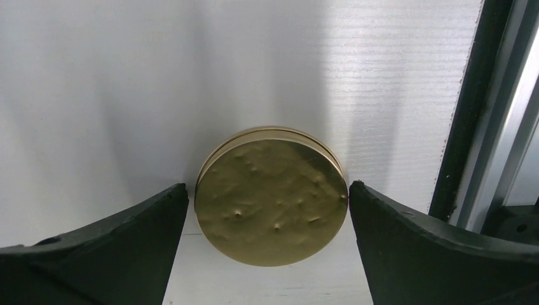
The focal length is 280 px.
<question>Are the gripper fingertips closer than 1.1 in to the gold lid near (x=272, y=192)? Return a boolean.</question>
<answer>true</answer>
